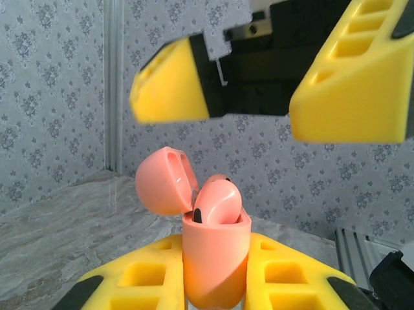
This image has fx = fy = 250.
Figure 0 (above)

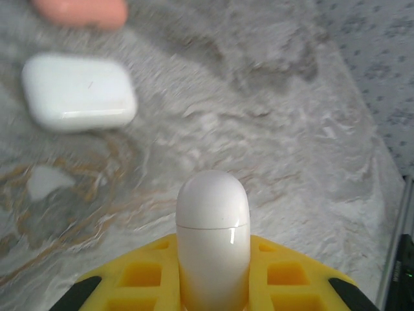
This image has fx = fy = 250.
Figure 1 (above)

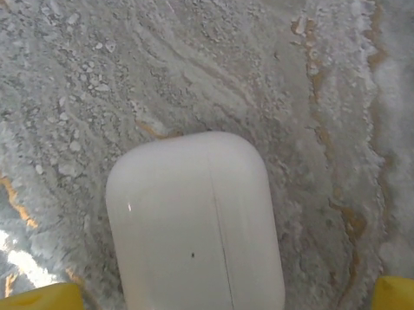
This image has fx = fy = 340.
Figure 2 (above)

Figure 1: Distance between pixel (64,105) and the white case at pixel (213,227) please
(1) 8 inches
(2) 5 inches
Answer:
(2)
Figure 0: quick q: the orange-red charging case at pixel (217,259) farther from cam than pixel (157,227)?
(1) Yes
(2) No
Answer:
(2)
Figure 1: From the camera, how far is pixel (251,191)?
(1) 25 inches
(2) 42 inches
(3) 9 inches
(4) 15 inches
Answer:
(3)
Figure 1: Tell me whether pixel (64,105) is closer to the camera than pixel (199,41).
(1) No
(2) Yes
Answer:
(2)
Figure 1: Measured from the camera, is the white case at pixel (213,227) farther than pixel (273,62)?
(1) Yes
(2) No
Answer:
(2)
